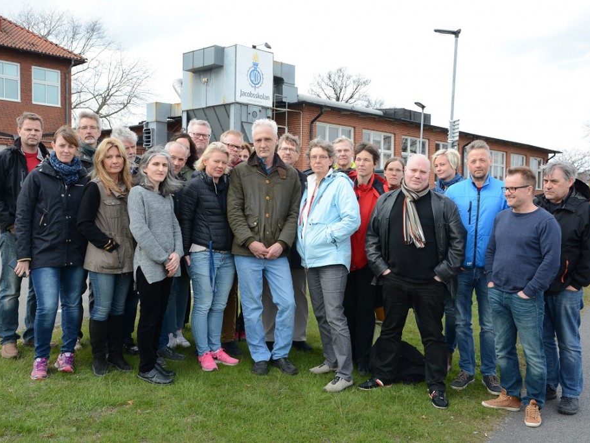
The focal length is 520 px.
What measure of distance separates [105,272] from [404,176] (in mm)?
2764

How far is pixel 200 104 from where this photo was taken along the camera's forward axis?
2103 centimetres

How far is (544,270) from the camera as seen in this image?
397 centimetres

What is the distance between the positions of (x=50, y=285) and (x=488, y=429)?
387cm

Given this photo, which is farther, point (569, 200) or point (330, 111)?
point (330, 111)

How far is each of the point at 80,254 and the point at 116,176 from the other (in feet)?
2.54

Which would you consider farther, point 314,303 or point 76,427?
point 314,303

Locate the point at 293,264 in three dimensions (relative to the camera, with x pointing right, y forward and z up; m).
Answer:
(-0.01, 5.58, -0.46)

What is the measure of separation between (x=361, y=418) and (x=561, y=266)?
2.01 meters

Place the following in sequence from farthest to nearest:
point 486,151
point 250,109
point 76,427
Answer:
point 250,109 → point 486,151 → point 76,427

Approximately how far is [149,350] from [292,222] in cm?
176

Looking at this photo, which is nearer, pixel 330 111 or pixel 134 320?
pixel 134 320

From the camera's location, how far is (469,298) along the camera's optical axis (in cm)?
474

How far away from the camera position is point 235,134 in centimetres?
582

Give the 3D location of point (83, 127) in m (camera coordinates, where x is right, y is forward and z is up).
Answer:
(-2.22, 5.58, 0.99)

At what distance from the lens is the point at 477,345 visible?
6.15 m

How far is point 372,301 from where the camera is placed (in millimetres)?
5091

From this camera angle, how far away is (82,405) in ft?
13.7

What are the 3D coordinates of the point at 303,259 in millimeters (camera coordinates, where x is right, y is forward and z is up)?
(81, 4996, -359)

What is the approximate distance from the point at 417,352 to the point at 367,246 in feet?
4.02

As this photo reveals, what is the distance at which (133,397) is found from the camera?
4.37 meters

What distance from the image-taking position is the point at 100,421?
391 centimetres

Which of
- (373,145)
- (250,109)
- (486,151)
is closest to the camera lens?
(486,151)
